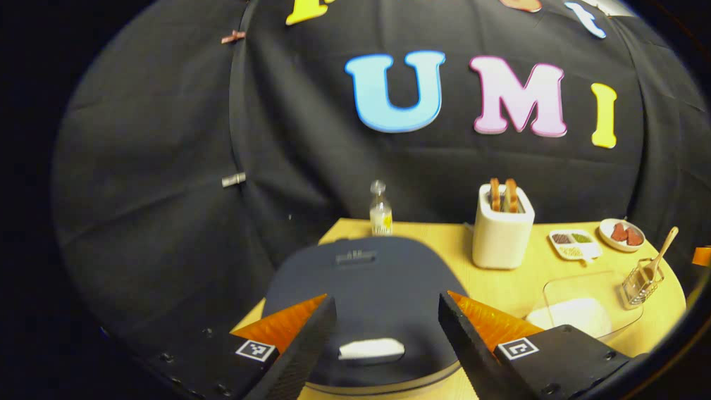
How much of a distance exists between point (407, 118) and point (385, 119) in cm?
7.3

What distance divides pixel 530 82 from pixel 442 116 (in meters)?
0.349

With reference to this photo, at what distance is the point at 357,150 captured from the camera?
0.741 metres

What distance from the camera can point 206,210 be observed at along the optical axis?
27.14 inches

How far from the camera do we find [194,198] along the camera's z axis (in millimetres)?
643

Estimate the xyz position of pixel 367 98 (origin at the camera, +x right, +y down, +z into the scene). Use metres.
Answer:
(0.030, -0.375, 0.670)

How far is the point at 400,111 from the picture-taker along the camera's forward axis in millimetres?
650

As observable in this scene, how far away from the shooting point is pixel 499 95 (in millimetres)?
520

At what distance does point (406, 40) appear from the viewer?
0.548m

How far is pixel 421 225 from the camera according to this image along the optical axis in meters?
0.697

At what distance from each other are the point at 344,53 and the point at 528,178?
79.7 cm

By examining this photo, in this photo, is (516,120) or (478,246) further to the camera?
(516,120)

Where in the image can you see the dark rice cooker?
[366,284]

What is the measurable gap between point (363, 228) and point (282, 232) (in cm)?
37.9

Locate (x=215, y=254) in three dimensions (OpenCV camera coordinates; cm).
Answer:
(-53.4, 23.0, 70.5)

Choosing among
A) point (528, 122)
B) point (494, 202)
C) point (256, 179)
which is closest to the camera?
point (494, 202)

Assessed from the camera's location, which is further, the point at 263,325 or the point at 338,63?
the point at 338,63

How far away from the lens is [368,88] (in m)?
0.655
